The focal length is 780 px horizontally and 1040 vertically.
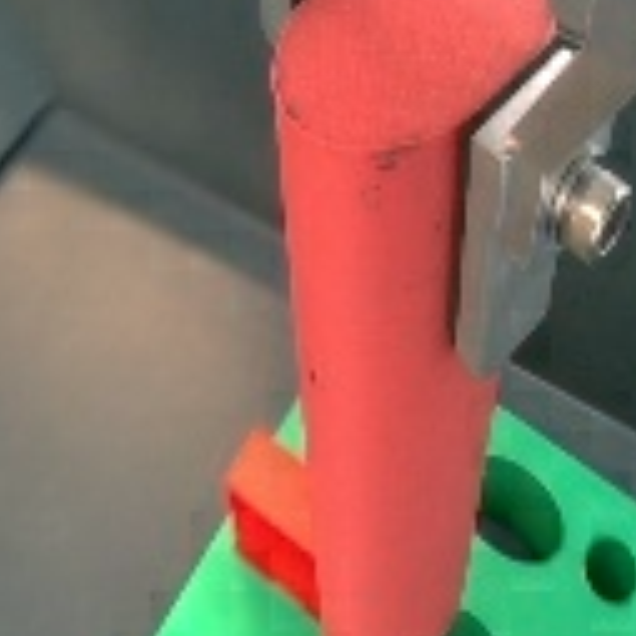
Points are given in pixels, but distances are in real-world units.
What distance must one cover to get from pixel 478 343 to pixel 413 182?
0.090 ft

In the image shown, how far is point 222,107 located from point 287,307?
0.10 metres

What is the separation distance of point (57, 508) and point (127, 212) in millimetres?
159

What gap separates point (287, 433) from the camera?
394 millimetres

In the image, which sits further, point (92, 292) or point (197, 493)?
point (92, 292)

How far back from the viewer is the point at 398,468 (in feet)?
0.54

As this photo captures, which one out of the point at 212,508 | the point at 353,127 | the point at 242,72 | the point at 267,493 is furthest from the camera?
the point at 242,72

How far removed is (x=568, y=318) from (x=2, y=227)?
0.35 metres

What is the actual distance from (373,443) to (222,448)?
0.30 m

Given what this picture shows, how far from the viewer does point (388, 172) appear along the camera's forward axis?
0.12 metres

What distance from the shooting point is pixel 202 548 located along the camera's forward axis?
0.42m

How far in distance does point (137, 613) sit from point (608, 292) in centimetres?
28.4

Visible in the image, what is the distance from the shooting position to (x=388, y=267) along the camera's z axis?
132 millimetres

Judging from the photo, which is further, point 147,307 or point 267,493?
point 147,307

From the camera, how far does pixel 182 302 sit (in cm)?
49.1

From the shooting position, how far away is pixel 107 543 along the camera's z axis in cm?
42.1

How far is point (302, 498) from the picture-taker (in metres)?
0.32

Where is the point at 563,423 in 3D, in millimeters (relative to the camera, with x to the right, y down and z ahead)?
(146, 47, 453)

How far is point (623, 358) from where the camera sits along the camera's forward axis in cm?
43.5

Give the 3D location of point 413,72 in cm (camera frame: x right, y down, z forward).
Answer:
(1.5, -2.9, 12.5)

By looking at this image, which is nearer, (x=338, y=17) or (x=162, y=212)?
(x=338, y=17)

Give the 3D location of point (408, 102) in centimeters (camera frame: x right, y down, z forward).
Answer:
(1.4, -2.5, 12.2)

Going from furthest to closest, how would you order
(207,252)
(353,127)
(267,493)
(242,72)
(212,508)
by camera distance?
(207,252) > (242,72) > (212,508) > (267,493) > (353,127)
